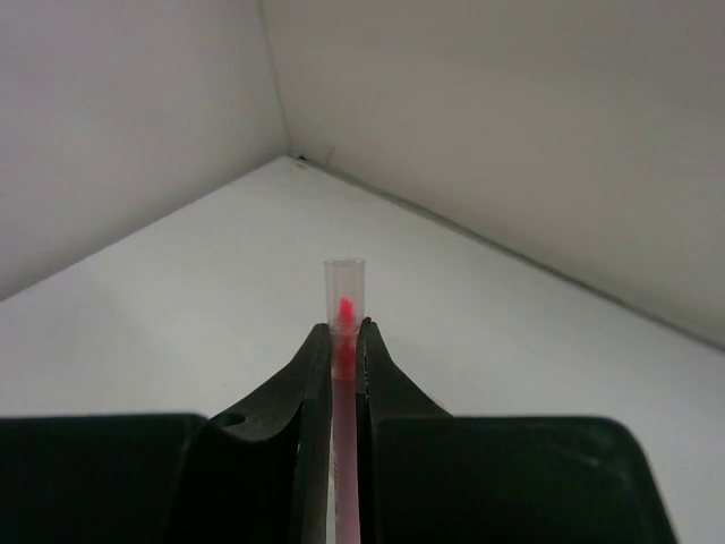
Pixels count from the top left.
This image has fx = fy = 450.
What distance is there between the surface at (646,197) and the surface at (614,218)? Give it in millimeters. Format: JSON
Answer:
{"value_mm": 42}
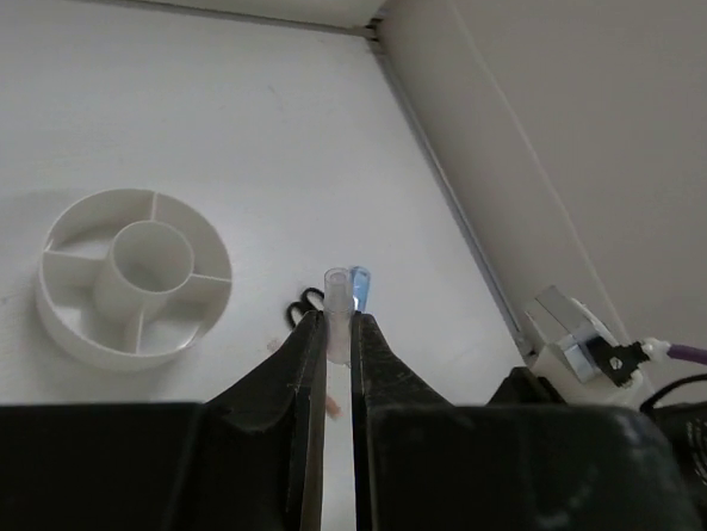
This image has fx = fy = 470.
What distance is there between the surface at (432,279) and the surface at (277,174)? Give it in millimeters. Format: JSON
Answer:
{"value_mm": 284}
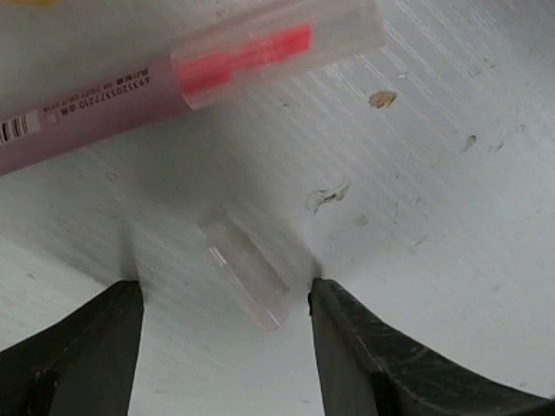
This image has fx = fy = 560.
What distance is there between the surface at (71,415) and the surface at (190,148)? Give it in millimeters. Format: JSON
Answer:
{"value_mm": 60}
